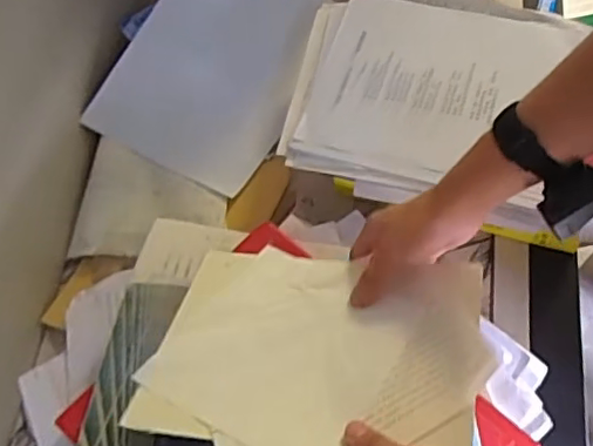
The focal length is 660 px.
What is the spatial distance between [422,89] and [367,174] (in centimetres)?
11.6

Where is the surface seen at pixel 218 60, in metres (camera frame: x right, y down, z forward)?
(-0.095, -0.207, 0.857)

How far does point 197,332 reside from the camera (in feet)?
1.89

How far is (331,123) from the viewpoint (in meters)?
0.72

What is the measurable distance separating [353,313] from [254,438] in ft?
0.41

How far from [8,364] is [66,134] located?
0.25 m

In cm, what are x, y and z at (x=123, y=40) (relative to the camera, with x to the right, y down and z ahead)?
(-20.4, -22.4, 84.5)

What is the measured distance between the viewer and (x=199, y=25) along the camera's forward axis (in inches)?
32.92

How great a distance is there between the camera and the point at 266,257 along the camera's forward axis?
2.048 feet

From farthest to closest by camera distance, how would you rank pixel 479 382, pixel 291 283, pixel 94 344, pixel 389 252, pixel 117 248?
pixel 117 248 → pixel 94 344 → pixel 291 283 → pixel 389 252 → pixel 479 382

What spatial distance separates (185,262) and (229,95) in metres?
0.25

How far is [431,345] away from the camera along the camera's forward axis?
526 mm

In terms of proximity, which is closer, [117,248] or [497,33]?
[497,33]

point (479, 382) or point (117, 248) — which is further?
point (117, 248)

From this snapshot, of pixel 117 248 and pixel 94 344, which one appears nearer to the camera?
pixel 94 344

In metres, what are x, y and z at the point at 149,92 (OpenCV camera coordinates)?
(-0.172, -0.161, 0.842)

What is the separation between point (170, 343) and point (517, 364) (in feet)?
1.09

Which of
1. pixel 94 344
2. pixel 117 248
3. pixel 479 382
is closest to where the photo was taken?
pixel 479 382

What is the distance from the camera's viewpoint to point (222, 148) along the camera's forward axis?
88.7 cm

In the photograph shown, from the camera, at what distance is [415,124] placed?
0.69m

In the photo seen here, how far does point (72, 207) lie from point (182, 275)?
7.29 inches

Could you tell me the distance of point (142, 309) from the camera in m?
0.65

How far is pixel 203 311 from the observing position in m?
0.59
